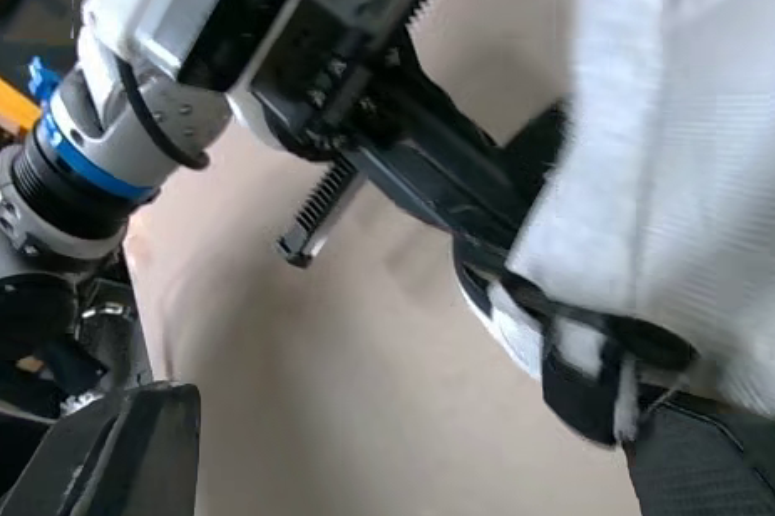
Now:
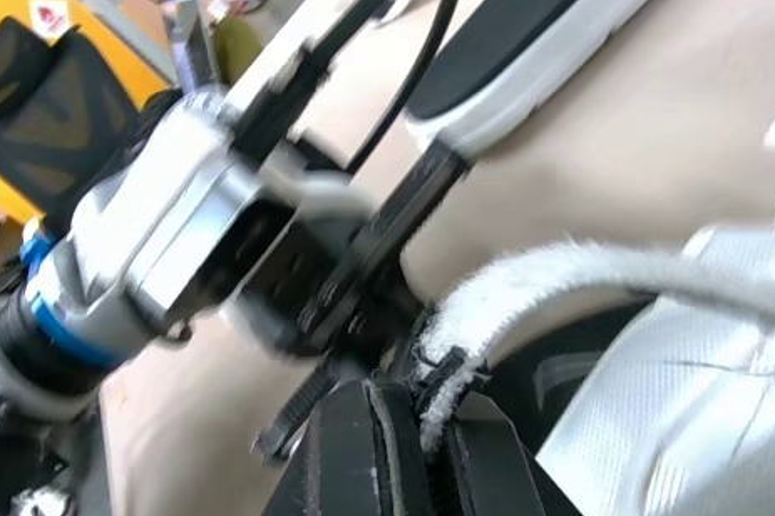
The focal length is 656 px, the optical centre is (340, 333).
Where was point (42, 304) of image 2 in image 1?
[60, 135]
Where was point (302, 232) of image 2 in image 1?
[307, 5]
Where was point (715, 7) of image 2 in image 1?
out of view
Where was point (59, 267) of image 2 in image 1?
[70, 102]
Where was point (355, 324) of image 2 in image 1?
[368, 103]
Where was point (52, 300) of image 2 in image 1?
[69, 128]
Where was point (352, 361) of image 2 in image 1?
[368, 146]
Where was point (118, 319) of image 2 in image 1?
[137, 138]
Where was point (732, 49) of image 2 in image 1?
out of view
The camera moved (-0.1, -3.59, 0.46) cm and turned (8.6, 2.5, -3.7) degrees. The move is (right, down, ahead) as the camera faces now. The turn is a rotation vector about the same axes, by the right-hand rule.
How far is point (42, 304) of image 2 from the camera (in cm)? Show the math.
Match in image 1: (60, 135)
Lens distortion: small
With the camera's turn undone = (60, 135) rotated by (-8.6, -2.5, 3.7) degrees = (46, 218)
Shift in y = 218 - 304 = -86 px
Pixels from centre = 218 - 333 = -115 px
Depth = (focal length * move down - pixels from centre * move ahead) / shift = (656 * (-3.59) - (-115) * 0.46) / (-86) = (-2355.04 - (-52.9)) / (-86) = -2302.14 / (-86) = 26.8 cm
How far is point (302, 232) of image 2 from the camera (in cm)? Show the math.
Match in image 1: (307, 5)
Lens distortion: small
With the camera's turn undone = (307, 5) rotated by (-8.6, -2.5, 3.7) degrees = (298, 117)
Shift in y = 117 - 232 = -115 px
Pixels from centre = 117 - 333 = -216 px
Depth = (focal length * move down - pixels from centre * move ahead) / shift = (656 * (-3.59) - (-216) * 0.46) / (-115) = (-2355.04 - (-99.36)) / (-115) = -2255.68 / (-115) = 19.6 cm
